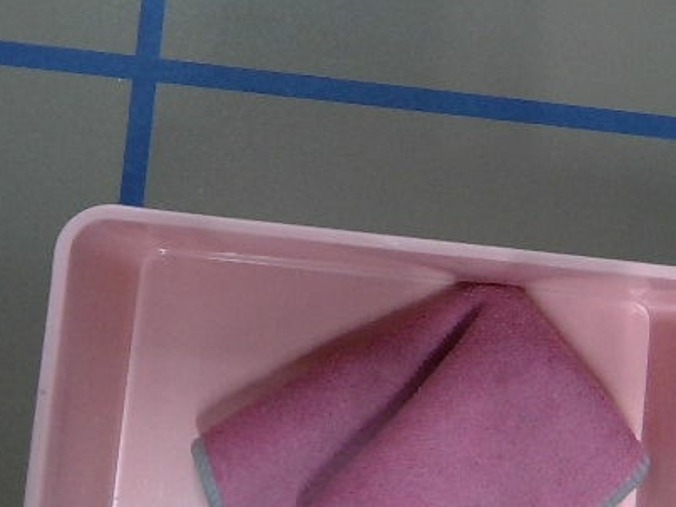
Question: Depth estimate for pixel column 521, row 303, please.
(A) 31.9 centimeters (B) 15.0 centimeters
Answer: A

Question: Let me know the depth of pixel column 169, row 0.
(A) 68.5 centimeters (B) 15.3 centimeters (C) 32.4 centimeters
Answer: C

Question: Report the depth value at pixel column 189, row 280.
(A) 48.9 centimeters (B) 115.0 centimeters (C) 31.9 centimeters (D) 75.0 centimeters
Answer: C

Question: depth of pixel column 621, row 35
(A) 59.5 centimeters (B) 11.7 centimeters (C) 34.6 centimeters (D) 20.1 centimeters
Answer: C

Question: Determine the distance from pixel column 158, row 295 to pixel column 521, row 303.
(A) 24.9 centimeters (B) 14.9 centimeters
Answer: B

